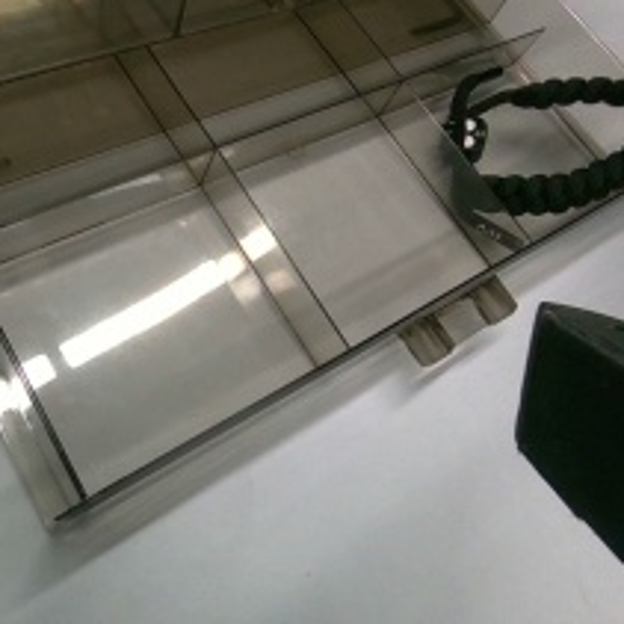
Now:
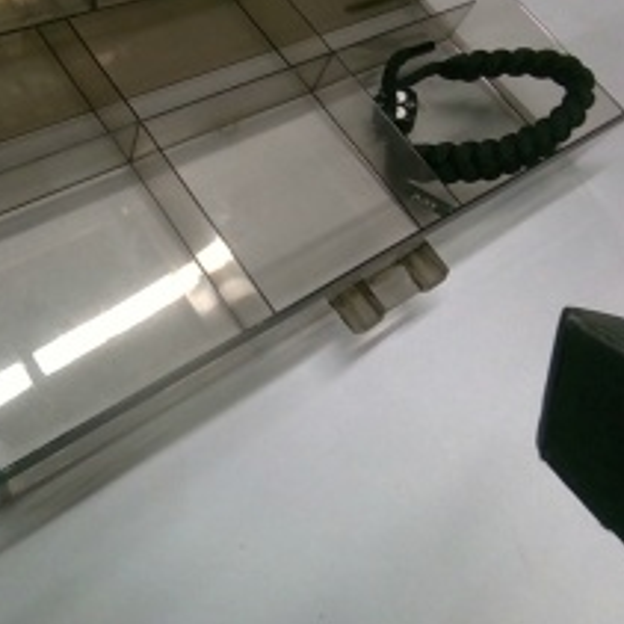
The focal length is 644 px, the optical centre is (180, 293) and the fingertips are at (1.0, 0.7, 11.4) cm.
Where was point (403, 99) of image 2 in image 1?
[472, 128]
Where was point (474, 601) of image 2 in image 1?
out of view
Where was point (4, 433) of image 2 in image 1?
[90, 460]
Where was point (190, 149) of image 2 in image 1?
[259, 172]
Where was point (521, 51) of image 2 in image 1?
[597, 81]
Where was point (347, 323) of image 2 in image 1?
[415, 356]
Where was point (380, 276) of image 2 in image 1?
[447, 308]
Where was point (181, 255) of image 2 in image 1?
[250, 279]
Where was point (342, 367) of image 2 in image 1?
[406, 397]
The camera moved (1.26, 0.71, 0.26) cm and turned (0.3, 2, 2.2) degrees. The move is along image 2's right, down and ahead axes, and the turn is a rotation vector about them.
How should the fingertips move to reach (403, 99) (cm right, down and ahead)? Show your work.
Same point in image 1: (472, 128)
Lens distortion: small
Without the rotation = (472, 128) rotated by (-0.3, -2, -2.2) degrees = (439, 124)
Disparity in x = 439 - 403 = 36 px
Pixels from centre = 439 - 180 = 259 px
Depth = (focal length × move right - pixels from centre × move ahead) / disparity = (644 × 1.26 - 259 × 0.26) / 36 = (811.44 - 67.34) / 36 = 744.1 / 36 = 20.7 cm
Right of the camera = (x - centre x) × depth / focal length = (403 - 180) × 20.7 / 644 = 7.2 cm
Down from the camera = (y - centre y) × depth / focal length = (99 - 293) × 20.7 / 644 = -6.2 cm
Offset = (right, down, depth) - fingertips = (7.2, -6.2, 20.7) - (1.0, 0.7, 11.4) = (6.2, -6.9, 9.3) cm
Between the fingers? no
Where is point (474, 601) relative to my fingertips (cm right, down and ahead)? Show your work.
Same point in image 1: out of view, so can't triangulate
Depth by eye ≈ 15.1 cm
Right of the camera = (x - centre x) × depth / focal length = (474 - 180) × 15.1 / 644 = 6.9 cm
Down from the camera = (y - centre y) × depth / focal length = (601 - 293) × 15.1 / 644 = 7.2 cm
Offset = (right, down, depth) - fingertips = (6.9, 7.2, 15.1) - (1.0, 0.7, 11.4) = (5.9, 6.5, 3.7) cm
Between the fingers? no
